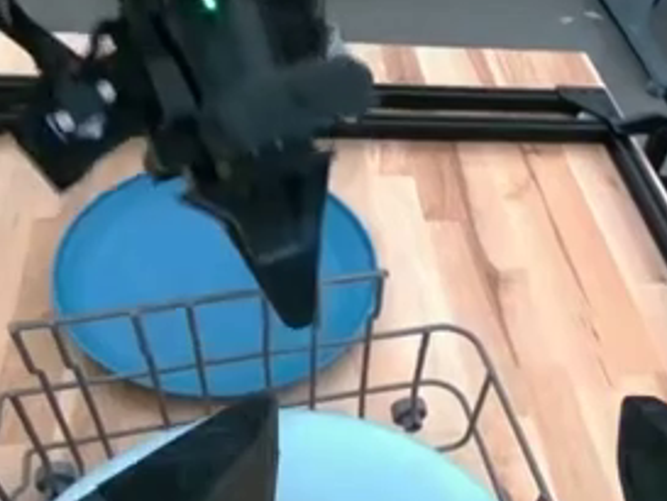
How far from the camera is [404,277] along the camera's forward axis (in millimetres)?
695

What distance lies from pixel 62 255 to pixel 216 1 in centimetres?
40.4

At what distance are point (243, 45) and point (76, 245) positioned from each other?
1.341ft

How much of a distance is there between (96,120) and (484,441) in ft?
1.308

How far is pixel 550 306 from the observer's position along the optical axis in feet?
2.247

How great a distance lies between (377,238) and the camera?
28.62 inches

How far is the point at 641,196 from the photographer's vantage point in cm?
79.4

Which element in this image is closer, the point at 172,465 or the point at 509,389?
the point at 172,465

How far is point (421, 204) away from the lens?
0.766 meters

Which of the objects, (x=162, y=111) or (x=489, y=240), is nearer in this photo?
(x=162, y=111)

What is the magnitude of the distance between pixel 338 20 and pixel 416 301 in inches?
76.97

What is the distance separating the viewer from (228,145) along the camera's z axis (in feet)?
0.831

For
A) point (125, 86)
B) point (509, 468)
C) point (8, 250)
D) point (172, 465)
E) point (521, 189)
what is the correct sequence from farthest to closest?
1. point (521, 189)
2. point (8, 250)
3. point (509, 468)
4. point (125, 86)
5. point (172, 465)

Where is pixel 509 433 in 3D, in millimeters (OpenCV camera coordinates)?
(134, 139, 589)

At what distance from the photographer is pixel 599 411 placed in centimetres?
61.1

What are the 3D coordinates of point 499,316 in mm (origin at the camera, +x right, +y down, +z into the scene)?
(144, 57, 672)

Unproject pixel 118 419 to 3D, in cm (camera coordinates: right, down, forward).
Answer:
(-15.3, 12.1, 57.2)

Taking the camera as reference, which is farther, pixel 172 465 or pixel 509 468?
pixel 509 468

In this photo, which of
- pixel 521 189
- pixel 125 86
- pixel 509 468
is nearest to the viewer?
pixel 125 86

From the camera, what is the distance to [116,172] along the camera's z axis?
76.0 cm

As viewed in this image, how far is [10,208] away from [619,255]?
0.558 meters

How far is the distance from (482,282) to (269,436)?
62.1cm

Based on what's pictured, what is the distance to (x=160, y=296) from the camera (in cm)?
64.8
